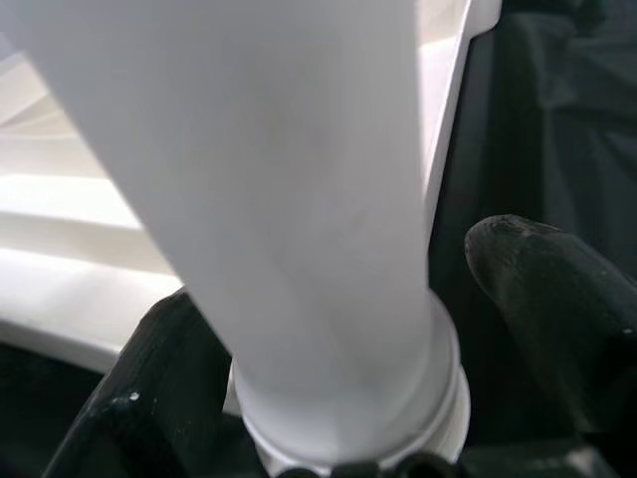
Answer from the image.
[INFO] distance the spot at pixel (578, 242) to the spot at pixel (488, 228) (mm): 23
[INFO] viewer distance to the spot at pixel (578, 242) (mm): 75
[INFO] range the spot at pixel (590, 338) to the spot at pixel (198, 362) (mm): 63
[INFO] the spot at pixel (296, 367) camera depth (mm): 64
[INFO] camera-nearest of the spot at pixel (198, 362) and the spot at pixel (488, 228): spot at pixel (198, 362)
